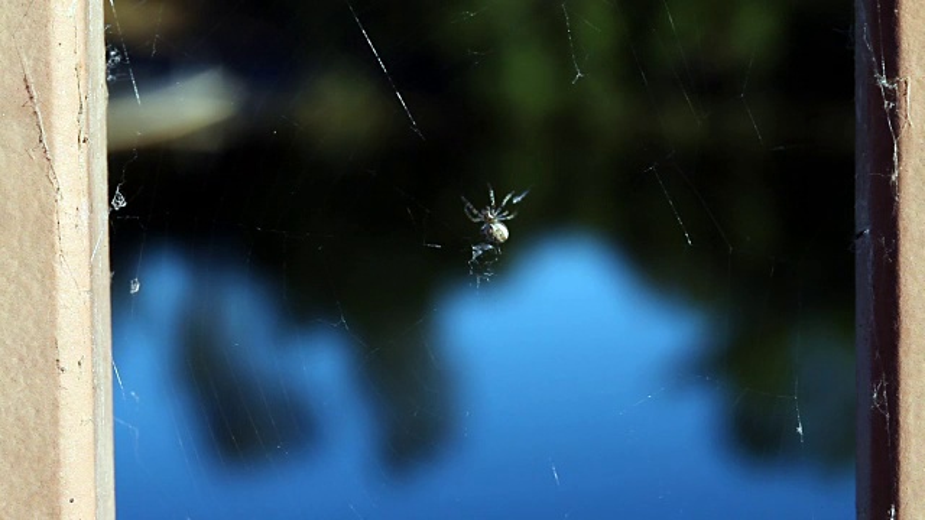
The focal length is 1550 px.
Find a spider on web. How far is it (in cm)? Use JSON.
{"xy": [492, 221], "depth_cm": 26.5}
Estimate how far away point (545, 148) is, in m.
0.26
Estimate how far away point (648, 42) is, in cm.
26.1
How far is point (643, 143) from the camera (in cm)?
26.3
